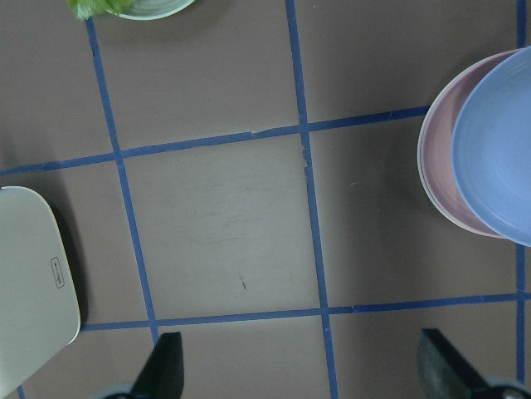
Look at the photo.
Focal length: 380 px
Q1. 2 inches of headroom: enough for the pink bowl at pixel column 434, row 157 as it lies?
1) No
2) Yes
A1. 2) Yes

